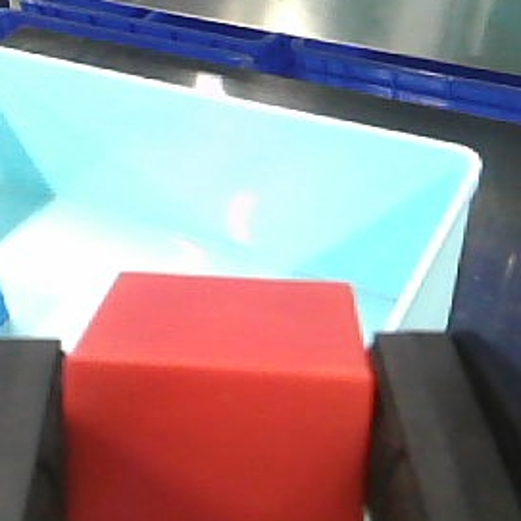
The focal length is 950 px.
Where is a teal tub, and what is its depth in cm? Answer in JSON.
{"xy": [52, 172], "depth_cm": 56.7}
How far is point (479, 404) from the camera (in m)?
0.097
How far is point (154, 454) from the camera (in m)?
0.105
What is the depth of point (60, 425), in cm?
10.2
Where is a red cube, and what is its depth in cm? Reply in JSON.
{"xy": [220, 391], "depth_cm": 10.3}
